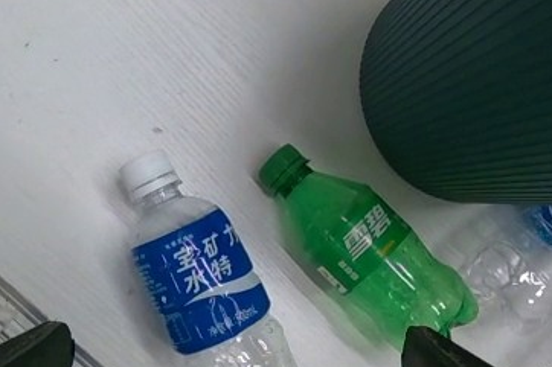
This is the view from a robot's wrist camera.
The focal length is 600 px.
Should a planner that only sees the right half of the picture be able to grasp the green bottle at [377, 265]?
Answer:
Yes
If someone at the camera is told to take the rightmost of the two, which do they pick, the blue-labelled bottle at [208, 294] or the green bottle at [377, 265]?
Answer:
The green bottle
